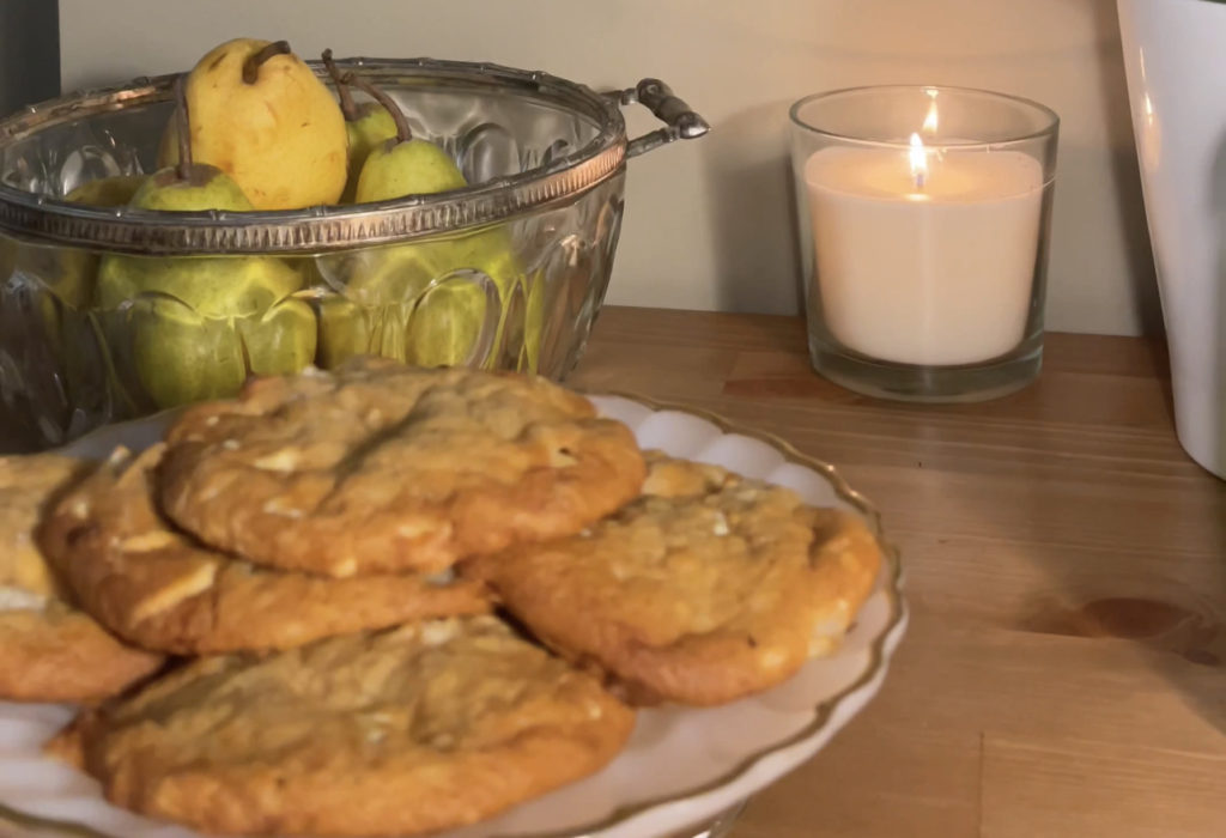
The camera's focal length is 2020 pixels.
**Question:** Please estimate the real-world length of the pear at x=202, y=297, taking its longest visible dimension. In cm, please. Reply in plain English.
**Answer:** Somewhere around 8.7 centimeters.

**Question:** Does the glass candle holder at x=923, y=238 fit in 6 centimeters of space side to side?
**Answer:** Nope

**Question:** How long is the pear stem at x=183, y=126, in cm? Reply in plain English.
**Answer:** around 3.0 centimeters

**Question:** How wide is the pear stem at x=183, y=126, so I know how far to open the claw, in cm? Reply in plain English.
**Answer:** Best guess: 0.4 centimeters.

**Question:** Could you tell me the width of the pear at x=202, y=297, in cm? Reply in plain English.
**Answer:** The pear at x=202, y=297: about 5.6 centimeters.

